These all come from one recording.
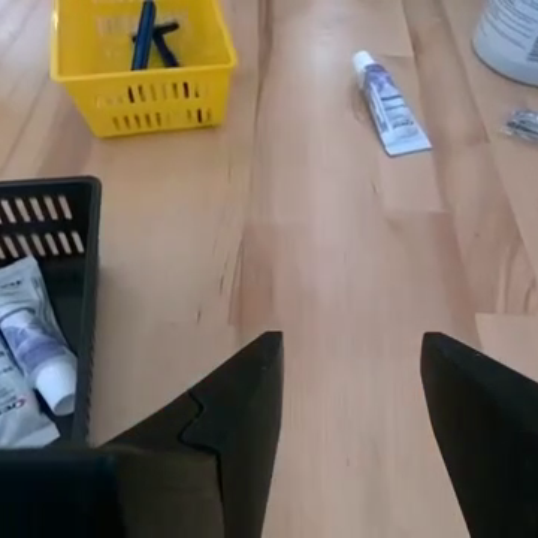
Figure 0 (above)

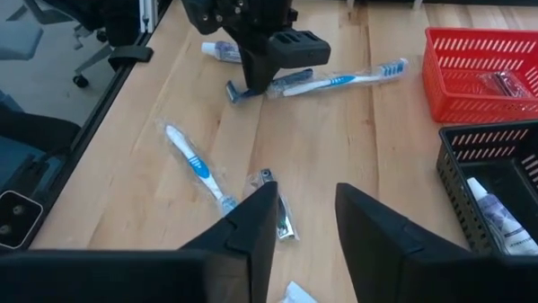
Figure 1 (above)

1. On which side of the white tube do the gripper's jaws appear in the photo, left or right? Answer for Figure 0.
right
